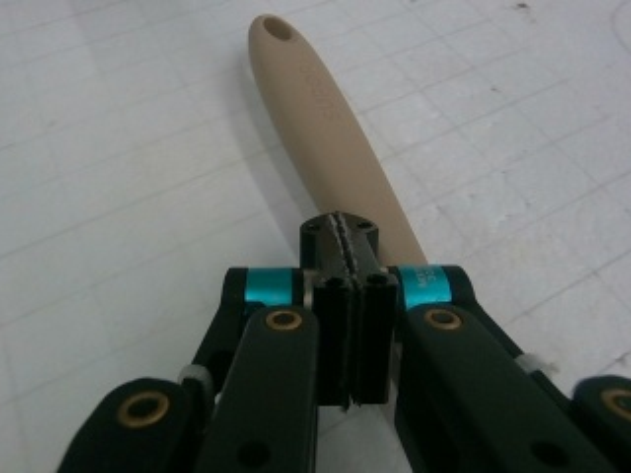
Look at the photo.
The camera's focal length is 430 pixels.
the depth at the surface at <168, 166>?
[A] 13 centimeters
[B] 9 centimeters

A

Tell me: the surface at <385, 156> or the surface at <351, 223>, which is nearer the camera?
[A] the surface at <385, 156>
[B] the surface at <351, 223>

B

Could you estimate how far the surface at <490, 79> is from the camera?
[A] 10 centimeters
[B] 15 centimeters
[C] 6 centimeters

B

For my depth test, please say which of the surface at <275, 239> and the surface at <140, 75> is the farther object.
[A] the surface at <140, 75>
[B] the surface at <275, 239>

A

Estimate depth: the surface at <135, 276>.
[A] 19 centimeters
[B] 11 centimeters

B

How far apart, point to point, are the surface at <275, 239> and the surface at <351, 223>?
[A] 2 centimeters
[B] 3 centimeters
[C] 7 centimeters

B

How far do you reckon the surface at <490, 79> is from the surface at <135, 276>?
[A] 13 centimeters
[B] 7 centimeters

A

